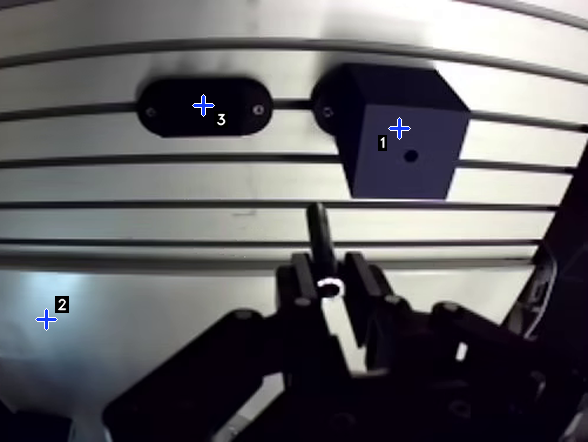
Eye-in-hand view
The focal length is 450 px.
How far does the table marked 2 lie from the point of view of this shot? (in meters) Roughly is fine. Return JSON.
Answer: {"result_m": 0.52}
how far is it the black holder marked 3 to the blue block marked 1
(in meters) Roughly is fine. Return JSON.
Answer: {"result_m": 0.14}
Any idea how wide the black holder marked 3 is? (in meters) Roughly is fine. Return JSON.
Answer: {"result_m": 0.05}
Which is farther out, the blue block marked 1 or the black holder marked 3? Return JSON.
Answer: {"result": "black holder"}
